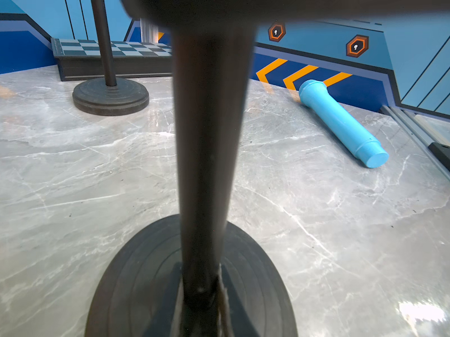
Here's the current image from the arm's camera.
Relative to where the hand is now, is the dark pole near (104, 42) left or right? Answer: left
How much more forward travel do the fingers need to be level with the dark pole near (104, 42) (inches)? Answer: 9.7
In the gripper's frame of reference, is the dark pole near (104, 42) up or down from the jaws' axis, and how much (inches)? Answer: up by 4.4
